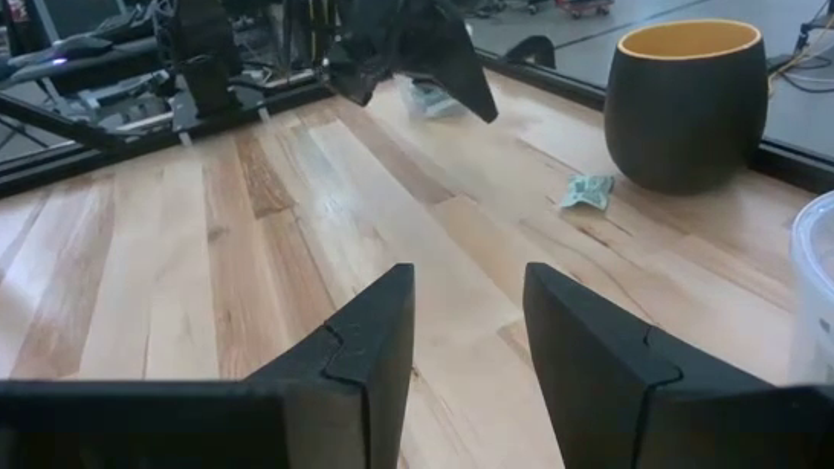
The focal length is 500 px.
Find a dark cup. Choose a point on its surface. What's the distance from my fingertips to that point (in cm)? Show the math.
Where the fingertips would meet: pixel (471, 281), depth: about 10.9 cm
Dark cup: pixel (688, 81), depth: about 30.7 cm
Forward = object depth - fingertip depth = 30.7 - 10.9 = 19.8 cm
Right of the fingertips: about 15.4 cm
Down from the fingertips: about -9.0 cm
Distance = sqrt(forward^2 + right^2 + down^2) = sqrt(19.8^2 + 15.4^2 + (-9.0)^2) = 26.6 cm
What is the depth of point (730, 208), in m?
0.342
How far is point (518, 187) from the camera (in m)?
0.417
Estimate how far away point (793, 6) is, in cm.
298.1
